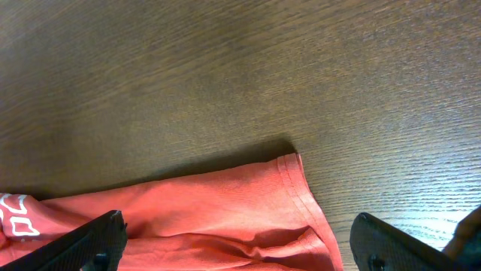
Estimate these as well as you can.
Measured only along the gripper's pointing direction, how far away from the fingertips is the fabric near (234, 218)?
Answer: Roughly 0.094 metres
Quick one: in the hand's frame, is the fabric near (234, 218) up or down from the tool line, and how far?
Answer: 0.086 metres down
